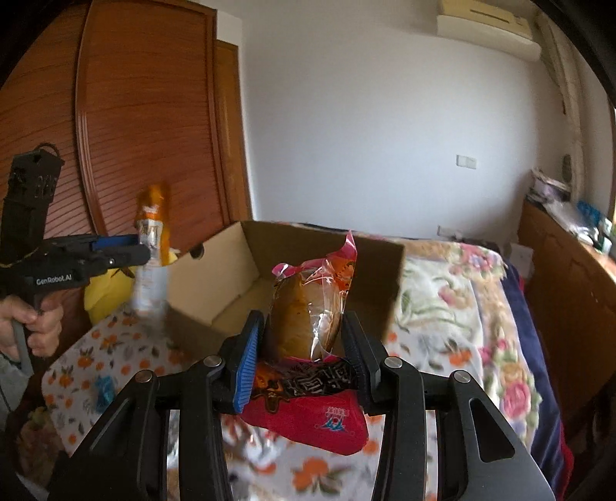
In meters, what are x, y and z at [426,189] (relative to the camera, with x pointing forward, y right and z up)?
(1.647, 0.985, 0.525)

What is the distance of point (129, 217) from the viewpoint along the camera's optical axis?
0.723 meters

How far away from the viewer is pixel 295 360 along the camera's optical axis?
0.325 feet

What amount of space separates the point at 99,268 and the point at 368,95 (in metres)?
1.946

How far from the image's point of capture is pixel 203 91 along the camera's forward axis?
89.4 centimetres

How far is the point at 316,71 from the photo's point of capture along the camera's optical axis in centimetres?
151.5

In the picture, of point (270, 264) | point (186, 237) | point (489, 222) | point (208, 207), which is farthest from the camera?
point (489, 222)

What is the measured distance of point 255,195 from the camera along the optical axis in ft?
7.654

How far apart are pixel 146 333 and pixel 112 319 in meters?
0.123

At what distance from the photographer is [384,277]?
13.97 inches

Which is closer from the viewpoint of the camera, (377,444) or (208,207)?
(377,444)

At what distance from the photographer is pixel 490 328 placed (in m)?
0.575

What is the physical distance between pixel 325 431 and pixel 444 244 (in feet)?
3.960

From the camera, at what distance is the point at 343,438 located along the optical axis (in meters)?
0.075

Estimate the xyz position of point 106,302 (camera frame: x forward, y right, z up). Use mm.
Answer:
(511, -576, -139)

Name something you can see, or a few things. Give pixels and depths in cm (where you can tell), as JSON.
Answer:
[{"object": "orange-print bedspread", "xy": [96, 358]}, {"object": "red-wrapped bread bun", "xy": [308, 308], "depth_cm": 11.2}]

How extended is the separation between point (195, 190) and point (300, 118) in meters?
1.241

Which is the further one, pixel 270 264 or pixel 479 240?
pixel 479 240
